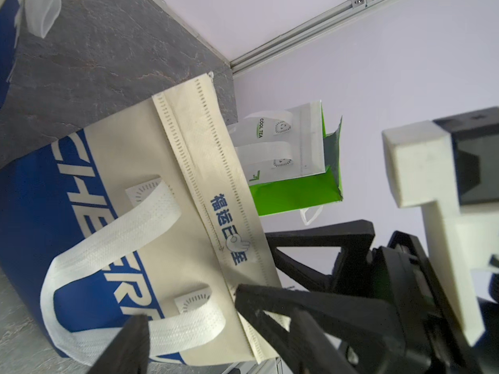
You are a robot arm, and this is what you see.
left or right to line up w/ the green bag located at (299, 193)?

right

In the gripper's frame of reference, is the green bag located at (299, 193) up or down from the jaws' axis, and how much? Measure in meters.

down: 0.098

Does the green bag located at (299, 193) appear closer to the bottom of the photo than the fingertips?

no

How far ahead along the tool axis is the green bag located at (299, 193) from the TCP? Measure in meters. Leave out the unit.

0.261

